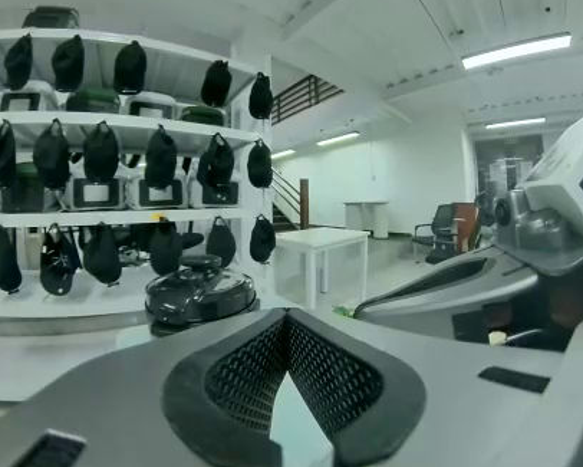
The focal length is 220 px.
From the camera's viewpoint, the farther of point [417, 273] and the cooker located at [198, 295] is point [417, 273].
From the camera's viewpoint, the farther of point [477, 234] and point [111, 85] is point [477, 234].
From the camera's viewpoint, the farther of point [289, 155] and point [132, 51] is point [289, 155].
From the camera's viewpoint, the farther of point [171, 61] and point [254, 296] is point [171, 61].
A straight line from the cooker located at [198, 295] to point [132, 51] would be 102.5 cm long.
